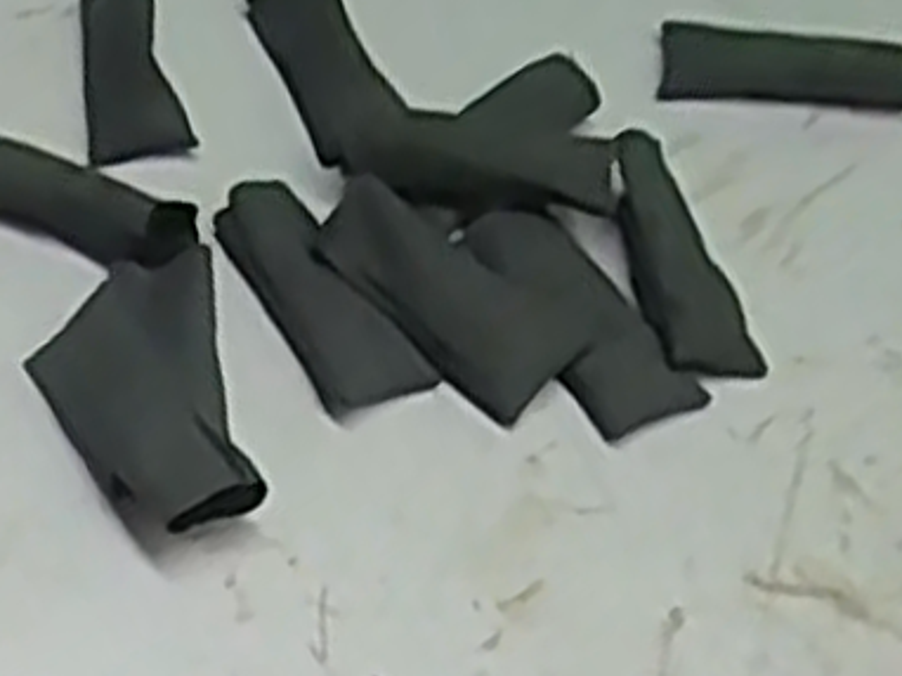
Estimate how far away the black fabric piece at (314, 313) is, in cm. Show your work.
Edges: (234, 186), (402, 397)
Actual size ≈ 10.0 cm
Size in the image = √((402 - 234)² + (397 - 186)²) = 270 px
Focal length ≈ 1690 px
Depth = focal length × actual size / size in the image = 1690 × 10.0 / 270 = 62.6 cm
